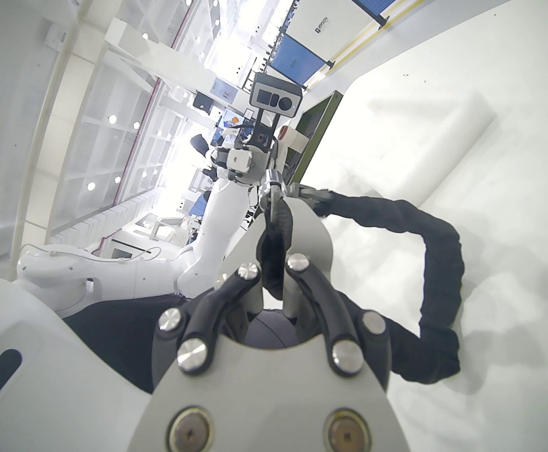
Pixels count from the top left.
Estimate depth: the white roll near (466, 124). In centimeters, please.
22.9
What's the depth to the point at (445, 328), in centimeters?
18.7
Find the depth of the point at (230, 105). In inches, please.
180.8
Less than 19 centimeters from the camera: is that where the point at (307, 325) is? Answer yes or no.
Yes.
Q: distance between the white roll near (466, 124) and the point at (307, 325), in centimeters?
30.2
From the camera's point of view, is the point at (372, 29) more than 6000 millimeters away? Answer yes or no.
No.
